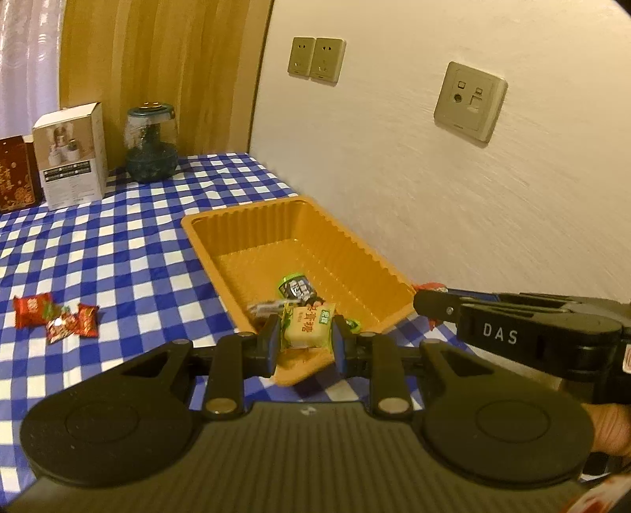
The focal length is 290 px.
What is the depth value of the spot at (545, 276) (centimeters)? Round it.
26 cm
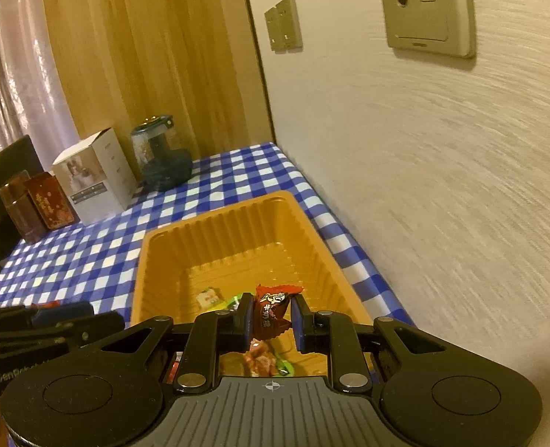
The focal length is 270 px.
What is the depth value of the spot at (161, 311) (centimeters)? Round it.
29 cm
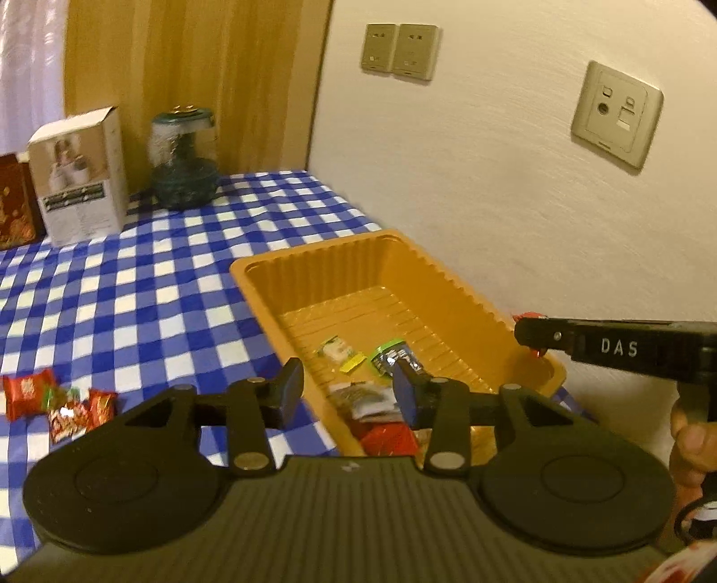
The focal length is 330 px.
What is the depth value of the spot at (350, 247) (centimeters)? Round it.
38 cm
